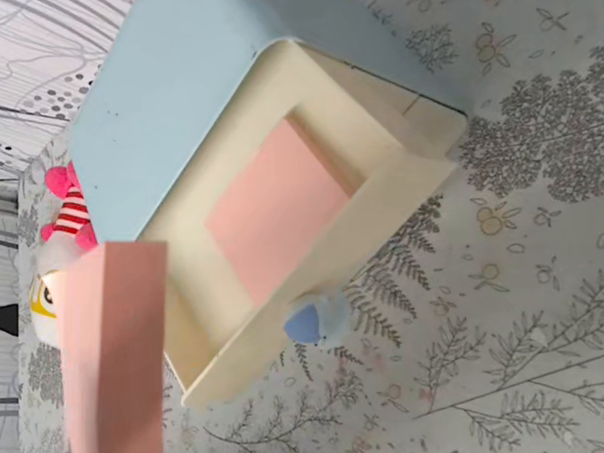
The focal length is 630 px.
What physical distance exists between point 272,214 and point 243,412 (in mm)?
220

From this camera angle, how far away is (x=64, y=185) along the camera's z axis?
0.665 metres

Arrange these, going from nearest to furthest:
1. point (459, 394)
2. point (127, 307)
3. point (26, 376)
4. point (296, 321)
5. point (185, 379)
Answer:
point (127, 307)
point (296, 321)
point (185, 379)
point (459, 394)
point (26, 376)

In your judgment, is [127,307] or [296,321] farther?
[296,321]

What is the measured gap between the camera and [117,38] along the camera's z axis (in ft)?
1.316

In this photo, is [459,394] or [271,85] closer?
[271,85]

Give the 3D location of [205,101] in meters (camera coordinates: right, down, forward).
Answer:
(-0.050, -0.061, 0.330)

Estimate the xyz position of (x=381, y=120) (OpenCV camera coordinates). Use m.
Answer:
(0.030, -0.042, 0.299)

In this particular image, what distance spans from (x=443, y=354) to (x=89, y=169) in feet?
0.792

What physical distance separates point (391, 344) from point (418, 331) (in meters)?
0.020

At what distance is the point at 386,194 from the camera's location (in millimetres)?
294

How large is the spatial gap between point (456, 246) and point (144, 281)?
1.125 ft

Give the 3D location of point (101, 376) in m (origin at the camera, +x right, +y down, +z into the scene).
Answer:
(-0.030, 0.021, 0.091)

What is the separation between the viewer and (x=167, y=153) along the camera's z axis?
34.8 cm

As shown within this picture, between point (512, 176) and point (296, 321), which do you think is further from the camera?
point (512, 176)

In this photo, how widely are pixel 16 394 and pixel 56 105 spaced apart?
1.353ft

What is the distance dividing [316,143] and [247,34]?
0.217ft

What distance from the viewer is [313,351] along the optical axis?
0.479m

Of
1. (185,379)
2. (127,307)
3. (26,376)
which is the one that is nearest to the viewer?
(127,307)

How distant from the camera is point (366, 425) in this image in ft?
1.450

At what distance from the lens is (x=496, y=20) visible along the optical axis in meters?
0.429

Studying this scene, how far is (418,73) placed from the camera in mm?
412

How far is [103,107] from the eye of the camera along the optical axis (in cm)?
40.5
